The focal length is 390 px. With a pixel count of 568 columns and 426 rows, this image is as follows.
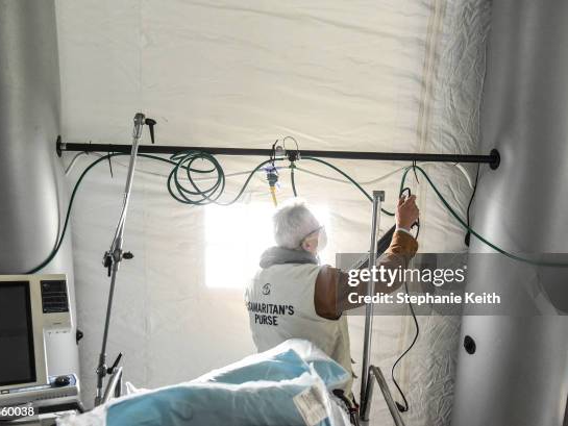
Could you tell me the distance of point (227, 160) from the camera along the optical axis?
1719 millimetres

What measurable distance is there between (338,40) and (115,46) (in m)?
0.95

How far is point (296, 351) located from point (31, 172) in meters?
1.15

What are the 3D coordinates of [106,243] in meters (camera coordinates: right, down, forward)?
(-0.80, 0.14, 1.73)

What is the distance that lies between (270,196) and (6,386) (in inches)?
45.3

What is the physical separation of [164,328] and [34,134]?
38.8 inches

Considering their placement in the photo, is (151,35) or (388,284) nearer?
(388,284)

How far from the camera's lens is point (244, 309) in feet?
6.01

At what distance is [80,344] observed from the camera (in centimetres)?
177

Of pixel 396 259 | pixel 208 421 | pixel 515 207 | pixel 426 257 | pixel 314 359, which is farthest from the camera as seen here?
pixel 426 257

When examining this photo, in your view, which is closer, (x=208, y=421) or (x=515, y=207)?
(x=208, y=421)

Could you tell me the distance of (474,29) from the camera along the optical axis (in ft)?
5.61

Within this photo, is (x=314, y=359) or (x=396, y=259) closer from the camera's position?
(x=314, y=359)

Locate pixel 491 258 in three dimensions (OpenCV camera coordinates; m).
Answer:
(0.87, 0.19, 1.63)

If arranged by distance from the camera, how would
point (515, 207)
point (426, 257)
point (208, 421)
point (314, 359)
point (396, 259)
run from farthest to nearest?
point (426, 257) → point (515, 207) → point (396, 259) → point (314, 359) → point (208, 421)

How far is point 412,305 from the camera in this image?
1.88 meters

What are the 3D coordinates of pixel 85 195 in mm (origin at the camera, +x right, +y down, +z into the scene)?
(-873, -78, 1689)

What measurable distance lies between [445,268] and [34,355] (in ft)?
5.53

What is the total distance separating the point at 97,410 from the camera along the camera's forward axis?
2.42 ft

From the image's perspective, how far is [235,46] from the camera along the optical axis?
165 centimetres

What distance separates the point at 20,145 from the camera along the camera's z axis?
1369 millimetres

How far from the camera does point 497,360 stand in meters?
1.62

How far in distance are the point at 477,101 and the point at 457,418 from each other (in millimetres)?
1468
